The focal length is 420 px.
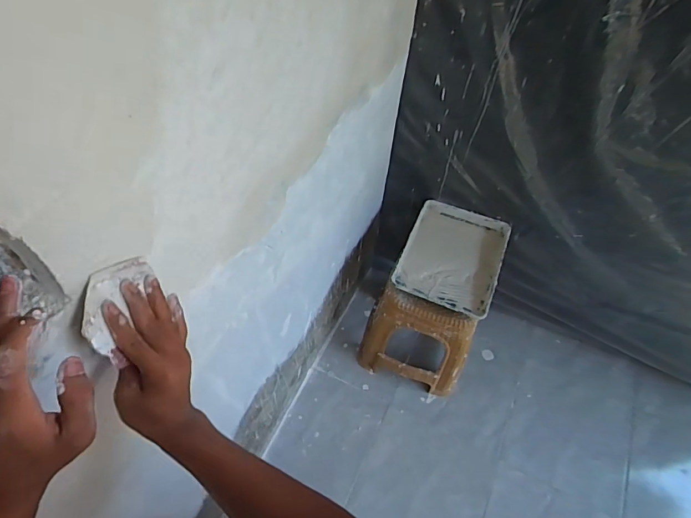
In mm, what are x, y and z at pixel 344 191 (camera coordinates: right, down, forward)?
(-3, -158, 975)

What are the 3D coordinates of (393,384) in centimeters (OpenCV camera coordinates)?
(16.8, 43.8, 145.6)

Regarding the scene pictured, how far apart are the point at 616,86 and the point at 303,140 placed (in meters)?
0.669

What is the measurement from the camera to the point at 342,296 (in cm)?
143.8

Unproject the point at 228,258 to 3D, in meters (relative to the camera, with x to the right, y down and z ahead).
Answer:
(-0.169, -0.001, 0.598)

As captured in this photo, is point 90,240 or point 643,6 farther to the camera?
point 643,6

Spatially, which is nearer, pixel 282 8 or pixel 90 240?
pixel 90 240

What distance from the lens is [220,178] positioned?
0.507 metres

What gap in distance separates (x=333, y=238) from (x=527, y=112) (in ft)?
1.802

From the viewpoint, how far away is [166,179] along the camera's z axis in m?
0.422

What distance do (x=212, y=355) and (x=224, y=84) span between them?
1.431ft

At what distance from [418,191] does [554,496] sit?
985 millimetres

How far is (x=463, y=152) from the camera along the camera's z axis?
44.62 inches

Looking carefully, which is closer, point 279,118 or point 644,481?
point 279,118

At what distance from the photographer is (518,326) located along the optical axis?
147.3 cm

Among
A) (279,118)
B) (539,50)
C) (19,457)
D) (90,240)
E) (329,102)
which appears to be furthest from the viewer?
(539,50)

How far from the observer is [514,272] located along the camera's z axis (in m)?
1.386

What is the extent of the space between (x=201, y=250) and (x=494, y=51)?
0.763 m

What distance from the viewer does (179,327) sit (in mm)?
454

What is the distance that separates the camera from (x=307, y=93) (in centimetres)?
61.0

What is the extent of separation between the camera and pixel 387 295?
122.8 centimetres

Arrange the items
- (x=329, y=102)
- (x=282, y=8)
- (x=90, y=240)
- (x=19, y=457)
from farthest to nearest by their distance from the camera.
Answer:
(x=329, y=102)
(x=282, y=8)
(x=90, y=240)
(x=19, y=457)

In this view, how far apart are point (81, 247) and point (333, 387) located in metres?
1.198
